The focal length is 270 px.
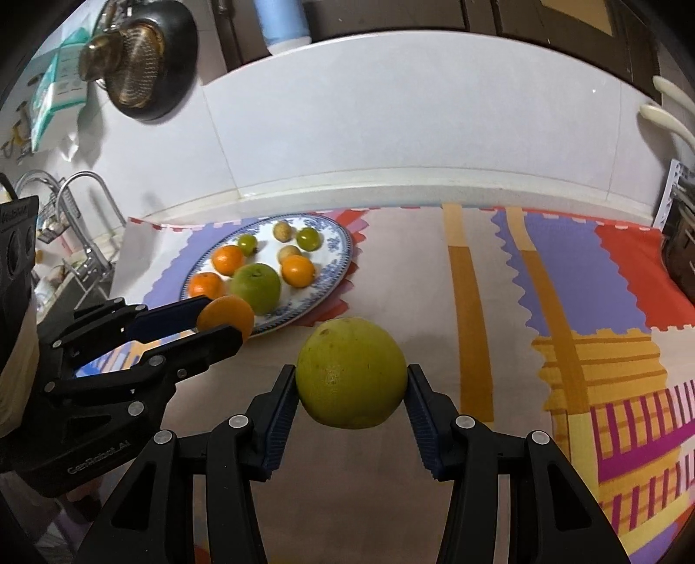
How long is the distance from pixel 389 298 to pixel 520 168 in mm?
252

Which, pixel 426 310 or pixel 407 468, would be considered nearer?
pixel 407 468

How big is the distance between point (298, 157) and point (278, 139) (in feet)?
0.13

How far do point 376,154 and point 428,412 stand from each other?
1.036 ft

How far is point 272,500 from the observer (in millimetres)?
134

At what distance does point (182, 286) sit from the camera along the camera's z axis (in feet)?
0.95

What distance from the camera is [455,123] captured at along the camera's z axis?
252 mm

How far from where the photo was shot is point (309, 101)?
262 millimetres

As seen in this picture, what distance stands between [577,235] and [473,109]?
209 mm

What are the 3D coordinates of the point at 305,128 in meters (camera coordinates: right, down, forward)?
(-0.060, -0.220, 0.292)

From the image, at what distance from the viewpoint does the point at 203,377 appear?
211mm

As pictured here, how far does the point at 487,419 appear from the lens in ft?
0.49

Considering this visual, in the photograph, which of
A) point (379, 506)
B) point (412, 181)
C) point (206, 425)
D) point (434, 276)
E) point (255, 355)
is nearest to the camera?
point (379, 506)

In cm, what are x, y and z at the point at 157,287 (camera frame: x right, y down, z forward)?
(-30.1, -1.7, 33.5)

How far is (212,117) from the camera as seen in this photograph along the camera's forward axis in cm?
28.4

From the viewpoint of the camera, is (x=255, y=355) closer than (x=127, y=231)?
Yes

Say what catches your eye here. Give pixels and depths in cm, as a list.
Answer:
- large yellow-green citrus (350,372): 9.0 cm

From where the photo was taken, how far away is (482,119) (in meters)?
0.24
